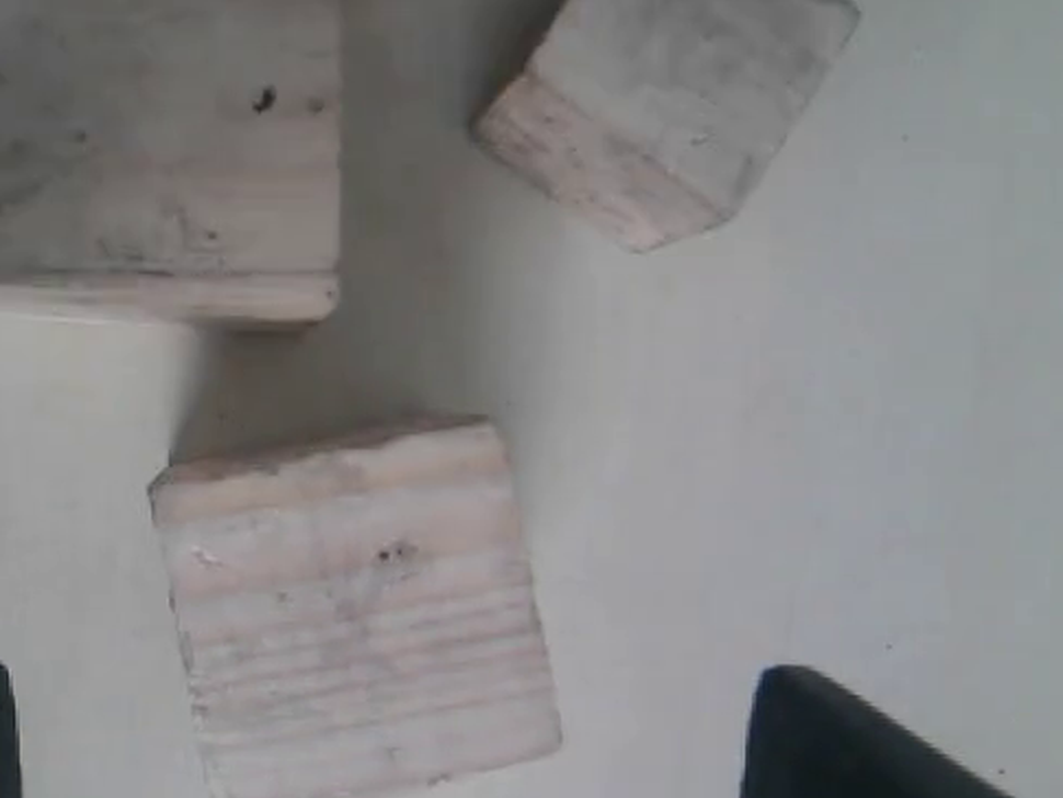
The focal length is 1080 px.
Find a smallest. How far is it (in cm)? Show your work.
Position in the image: (667, 80)
Opposite edges: (565, 1), (778, 148)
Apparent size = √((778 − 565)² + (148 − 1)²) = 259 px
True size ≈ 4.0 cm
Distance = focal length × true size ÷ apparent size = 1080 × 4.0 ÷ 259 = 16.7 cm
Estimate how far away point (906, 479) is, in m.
0.215
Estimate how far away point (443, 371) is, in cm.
20.1
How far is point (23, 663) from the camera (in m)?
0.192
